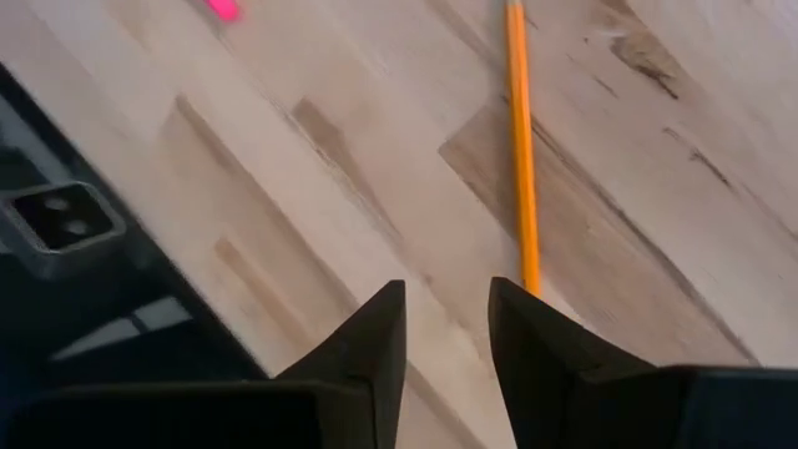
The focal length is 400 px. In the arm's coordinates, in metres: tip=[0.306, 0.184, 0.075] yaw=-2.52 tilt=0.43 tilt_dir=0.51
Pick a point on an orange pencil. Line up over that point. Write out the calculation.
Orange pencil: pixel (516, 26)
Spot straight below the gripper: (505, 217)
Error right in the image ≈ -0.001 m
Error up in the image ≈ 0.076 m
Image right, in the arm's axes = (cos(yaw), sin(yaw)) = (cos(-2.52), sin(-2.52)) = (-0.813, -0.582)
Image up, in the arm's axes = (-sin(yaw), cos(yaw)) = (0.582, -0.813)
Move = error right · image right + error up · image up = -0.001 · (-0.813, -0.582) + 0.076 · (0.582, -0.813) = (0.045, -0.061) m
Goal = tip + move = (0.306, 0.184) + (0.045, -0.061) = (0.351, 0.123) m
Distance to move = √(0.045² + (-0.061)²) = 0.076 m
Lined up to begin with (within 0.02 m)? 0.076 ≥ 0.02, so no
